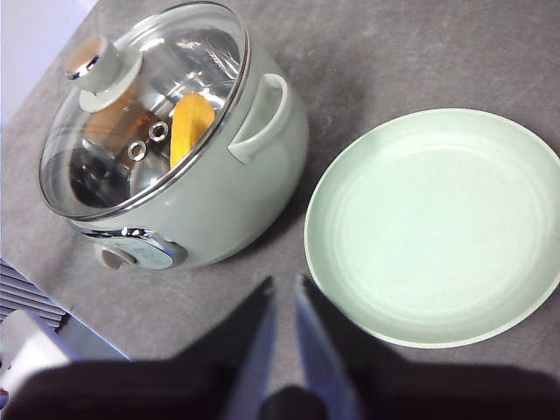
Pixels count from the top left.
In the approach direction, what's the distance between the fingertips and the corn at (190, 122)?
28.0 centimetres

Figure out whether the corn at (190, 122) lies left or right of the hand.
left

